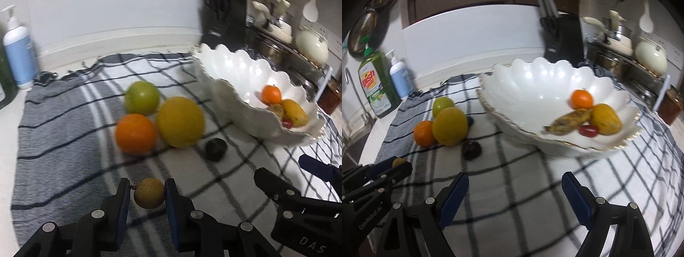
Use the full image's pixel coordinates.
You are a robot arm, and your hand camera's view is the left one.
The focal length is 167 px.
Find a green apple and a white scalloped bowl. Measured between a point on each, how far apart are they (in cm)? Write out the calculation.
Green apple: at (141, 98), depth: about 19.9 cm
White scalloped bowl: at (235, 65), depth: about 31.6 cm
Difference in the image plane: about 24.4 cm
Depth difference = 31.6 - 19.9 = 11.7 cm
Straight-line distance = sqrt(difference in the image plane^2 + depth difference^2) = sqrt(24.4^2 + 11.7^2) = 27.1 cm
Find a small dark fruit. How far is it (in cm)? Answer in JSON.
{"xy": [216, 149], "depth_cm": 17.7}
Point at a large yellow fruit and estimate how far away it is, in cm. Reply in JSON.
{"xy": [180, 121], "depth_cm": 16.5}
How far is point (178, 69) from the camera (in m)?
0.34
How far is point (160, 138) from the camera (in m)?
0.20
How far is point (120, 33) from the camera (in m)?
0.37
